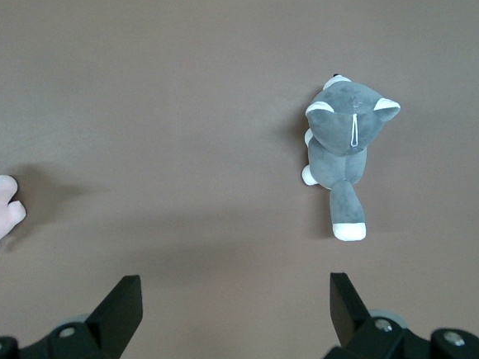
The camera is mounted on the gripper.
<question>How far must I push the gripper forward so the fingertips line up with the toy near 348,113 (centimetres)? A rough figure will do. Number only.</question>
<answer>31</answer>
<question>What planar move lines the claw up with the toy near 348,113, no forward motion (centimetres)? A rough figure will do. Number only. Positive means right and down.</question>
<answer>(+15, -10)</answer>
